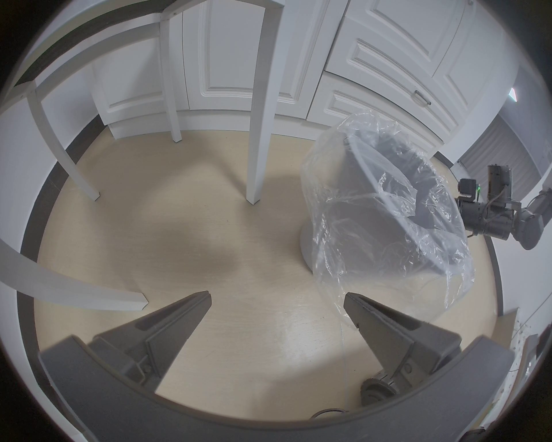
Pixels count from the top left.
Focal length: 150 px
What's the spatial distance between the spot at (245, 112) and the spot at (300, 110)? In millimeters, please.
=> Approximately 186 mm.
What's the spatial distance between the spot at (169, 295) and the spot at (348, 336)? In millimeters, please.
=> Approximately 376 mm.
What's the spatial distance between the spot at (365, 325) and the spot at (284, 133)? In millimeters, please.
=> Approximately 605 mm.
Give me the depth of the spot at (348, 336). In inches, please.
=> Approximately 9.9 in.
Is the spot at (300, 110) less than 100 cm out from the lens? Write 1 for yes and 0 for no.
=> 1
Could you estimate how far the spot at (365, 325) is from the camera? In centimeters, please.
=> Approximately 6.4 cm.
